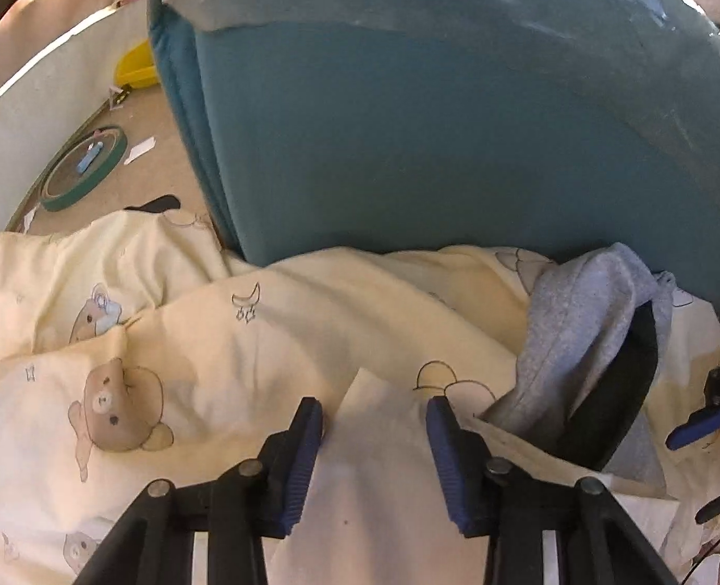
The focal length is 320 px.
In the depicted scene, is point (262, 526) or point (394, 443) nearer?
point (262, 526)

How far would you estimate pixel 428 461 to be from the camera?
105mm

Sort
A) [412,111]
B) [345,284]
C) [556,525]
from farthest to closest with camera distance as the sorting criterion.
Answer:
[345,284] → [412,111] → [556,525]

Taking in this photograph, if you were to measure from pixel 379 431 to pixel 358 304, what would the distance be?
0.056 metres

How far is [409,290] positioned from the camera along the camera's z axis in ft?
0.466

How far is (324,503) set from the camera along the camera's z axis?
0.099m

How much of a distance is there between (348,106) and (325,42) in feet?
0.086

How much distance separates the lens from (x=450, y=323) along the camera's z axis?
133mm

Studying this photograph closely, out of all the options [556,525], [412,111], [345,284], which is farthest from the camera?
[345,284]

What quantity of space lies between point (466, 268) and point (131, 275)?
19.4cm

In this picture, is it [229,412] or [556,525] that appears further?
[229,412]

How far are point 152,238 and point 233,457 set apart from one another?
140 mm

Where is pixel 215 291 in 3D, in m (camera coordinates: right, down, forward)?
(-0.073, -0.001, 0.151)

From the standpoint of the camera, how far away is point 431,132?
107mm

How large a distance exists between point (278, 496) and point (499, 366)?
3.94 inches

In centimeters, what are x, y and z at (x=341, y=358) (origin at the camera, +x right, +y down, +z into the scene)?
(-0.8, 2.7, 13.1)

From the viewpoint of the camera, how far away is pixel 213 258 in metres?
0.171

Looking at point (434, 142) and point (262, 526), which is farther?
point (434, 142)

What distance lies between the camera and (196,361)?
137 millimetres

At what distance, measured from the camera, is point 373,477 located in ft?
0.337

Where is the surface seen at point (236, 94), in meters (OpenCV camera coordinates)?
(-0.044, -0.071, 0.093)

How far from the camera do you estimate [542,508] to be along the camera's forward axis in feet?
0.182

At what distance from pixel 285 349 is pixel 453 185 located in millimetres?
100
